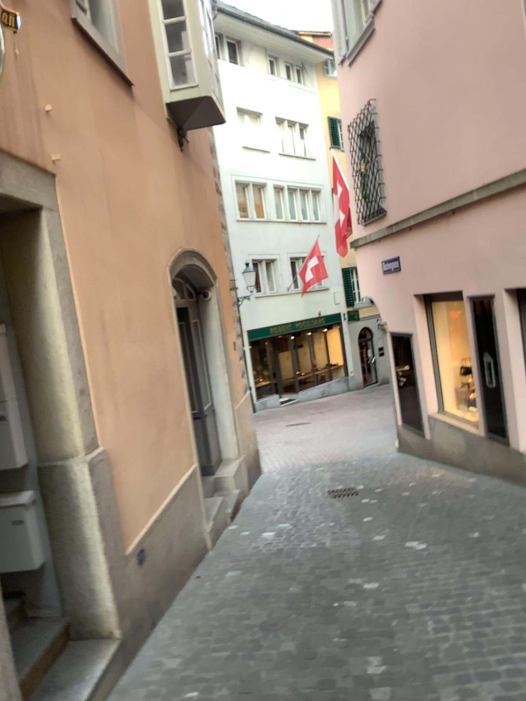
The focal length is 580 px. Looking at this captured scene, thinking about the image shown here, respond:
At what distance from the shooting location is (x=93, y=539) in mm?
3186

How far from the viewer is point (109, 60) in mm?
4465

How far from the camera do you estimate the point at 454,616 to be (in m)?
3.41

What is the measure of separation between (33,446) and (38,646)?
1.04 meters

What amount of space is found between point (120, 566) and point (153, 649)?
529 mm

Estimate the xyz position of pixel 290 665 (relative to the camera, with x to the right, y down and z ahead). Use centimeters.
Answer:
(14, 167, 304)

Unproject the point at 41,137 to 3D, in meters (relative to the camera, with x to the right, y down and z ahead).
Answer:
(-1.18, -1.12, 3.06)

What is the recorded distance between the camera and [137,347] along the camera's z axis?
13.8 feet

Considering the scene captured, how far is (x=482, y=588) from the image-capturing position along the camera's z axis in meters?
3.74

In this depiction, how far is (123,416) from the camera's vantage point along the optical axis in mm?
3785

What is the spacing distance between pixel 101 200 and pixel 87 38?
3.91 feet

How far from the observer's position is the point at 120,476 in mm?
3668

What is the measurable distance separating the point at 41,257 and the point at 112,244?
929 millimetres

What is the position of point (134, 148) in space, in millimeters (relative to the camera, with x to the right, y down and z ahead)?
(-1070, -1655, 4754)

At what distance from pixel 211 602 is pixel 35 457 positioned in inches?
66.0

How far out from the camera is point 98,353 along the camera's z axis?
3.54m

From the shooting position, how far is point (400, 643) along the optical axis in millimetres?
3160
